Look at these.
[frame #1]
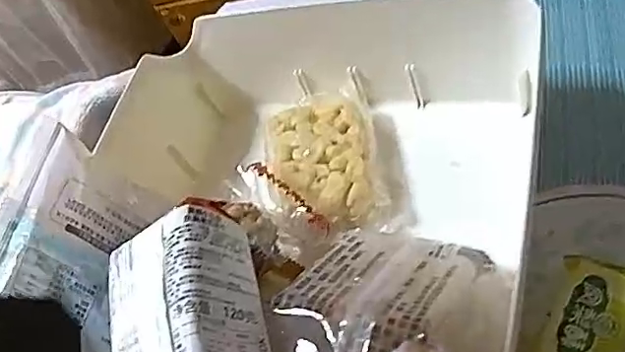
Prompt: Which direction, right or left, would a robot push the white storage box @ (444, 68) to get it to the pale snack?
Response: Left

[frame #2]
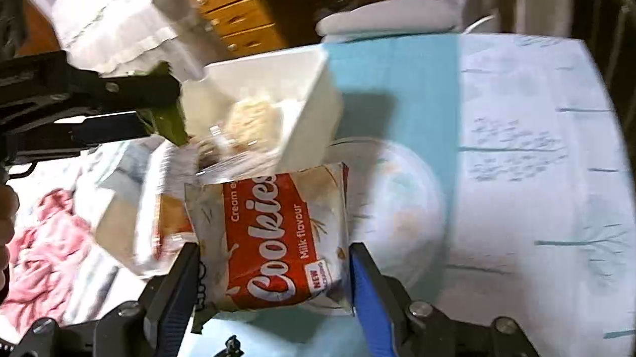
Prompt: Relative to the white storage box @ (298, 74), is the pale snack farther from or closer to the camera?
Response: Closer

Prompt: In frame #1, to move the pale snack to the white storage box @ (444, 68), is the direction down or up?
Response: Up

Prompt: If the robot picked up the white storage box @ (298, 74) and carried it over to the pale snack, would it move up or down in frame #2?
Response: Down

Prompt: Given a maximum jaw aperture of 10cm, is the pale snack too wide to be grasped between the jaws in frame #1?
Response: No

